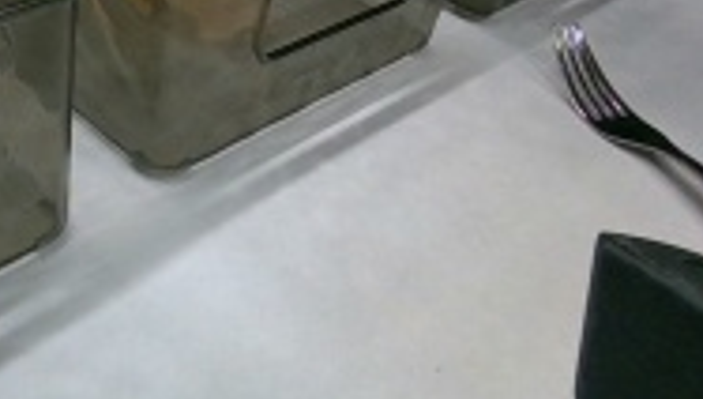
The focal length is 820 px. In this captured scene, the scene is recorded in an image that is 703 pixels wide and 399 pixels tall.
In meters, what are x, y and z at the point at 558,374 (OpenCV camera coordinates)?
(0.054, 0.047, 0.227)

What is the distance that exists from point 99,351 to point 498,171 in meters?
0.156

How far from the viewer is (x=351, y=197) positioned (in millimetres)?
261

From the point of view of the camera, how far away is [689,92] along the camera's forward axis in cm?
36.8

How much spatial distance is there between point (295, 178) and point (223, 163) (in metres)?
0.023

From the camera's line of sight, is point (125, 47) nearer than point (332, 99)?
Yes

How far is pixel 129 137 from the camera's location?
24.2 cm

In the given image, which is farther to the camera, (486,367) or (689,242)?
(689,242)

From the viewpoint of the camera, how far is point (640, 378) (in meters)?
0.091

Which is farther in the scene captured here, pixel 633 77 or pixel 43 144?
pixel 633 77

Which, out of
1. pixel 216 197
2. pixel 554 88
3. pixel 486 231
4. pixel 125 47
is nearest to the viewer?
pixel 125 47

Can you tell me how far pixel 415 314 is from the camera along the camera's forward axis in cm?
23.1

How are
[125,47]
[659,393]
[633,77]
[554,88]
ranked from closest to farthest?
[659,393] → [125,47] → [554,88] → [633,77]

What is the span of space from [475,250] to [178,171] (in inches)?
3.69

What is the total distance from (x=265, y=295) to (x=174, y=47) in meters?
0.071

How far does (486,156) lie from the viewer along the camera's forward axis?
0.974ft

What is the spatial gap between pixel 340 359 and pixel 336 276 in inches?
1.16

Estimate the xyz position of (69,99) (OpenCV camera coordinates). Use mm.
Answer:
(-67, -24, 188)

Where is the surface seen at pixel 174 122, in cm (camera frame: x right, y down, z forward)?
(-5.1, -2.2, 23.2)

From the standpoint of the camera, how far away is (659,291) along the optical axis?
0.088m

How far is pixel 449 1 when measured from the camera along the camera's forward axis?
1.226 ft

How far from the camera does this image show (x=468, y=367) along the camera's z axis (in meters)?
0.221

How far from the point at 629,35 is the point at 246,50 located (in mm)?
222
